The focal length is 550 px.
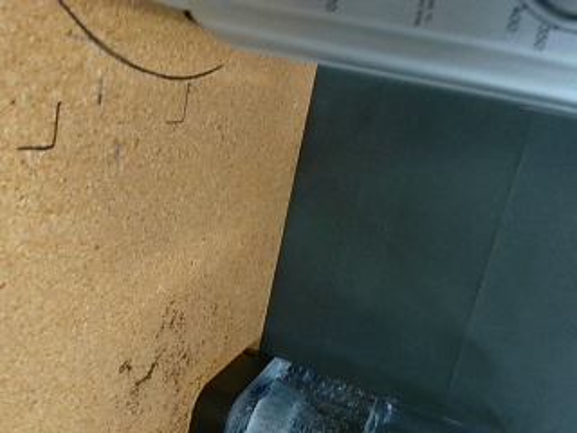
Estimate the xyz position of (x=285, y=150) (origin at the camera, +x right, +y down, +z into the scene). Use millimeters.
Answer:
(-10, -57, 498)

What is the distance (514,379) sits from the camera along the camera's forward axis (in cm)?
50.4

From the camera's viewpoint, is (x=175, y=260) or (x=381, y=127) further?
(x=381, y=127)

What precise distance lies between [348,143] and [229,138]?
168 mm

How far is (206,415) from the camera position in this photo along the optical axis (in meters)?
0.450

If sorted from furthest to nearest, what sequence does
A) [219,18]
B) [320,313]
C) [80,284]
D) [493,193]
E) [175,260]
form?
[320,313]
[493,193]
[175,260]
[80,284]
[219,18]

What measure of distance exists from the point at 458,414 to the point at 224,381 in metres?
0.229

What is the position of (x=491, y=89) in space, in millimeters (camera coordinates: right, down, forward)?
(52, -33, 148)

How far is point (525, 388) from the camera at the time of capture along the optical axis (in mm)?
502

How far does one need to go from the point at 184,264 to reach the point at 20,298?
0.464 feet

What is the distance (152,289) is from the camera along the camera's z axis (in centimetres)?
33.6

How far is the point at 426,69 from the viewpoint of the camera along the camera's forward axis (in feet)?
0.487

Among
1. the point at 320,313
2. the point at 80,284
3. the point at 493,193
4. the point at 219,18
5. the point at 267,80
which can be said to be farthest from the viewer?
the point at 320,313

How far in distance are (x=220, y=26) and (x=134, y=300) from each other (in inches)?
7.99

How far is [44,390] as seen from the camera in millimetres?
263

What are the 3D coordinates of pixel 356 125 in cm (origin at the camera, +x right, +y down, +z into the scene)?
(5.5, -8.3, 51.3)

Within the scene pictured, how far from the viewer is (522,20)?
14.1cm

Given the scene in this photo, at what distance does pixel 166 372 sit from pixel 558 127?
1.185 ft

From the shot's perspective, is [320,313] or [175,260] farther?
[320,313]

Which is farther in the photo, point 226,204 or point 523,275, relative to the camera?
point 523,275

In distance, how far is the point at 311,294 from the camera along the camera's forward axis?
55.8 cm

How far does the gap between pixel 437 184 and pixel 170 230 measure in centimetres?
25.9

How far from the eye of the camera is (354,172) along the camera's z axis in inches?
20.51
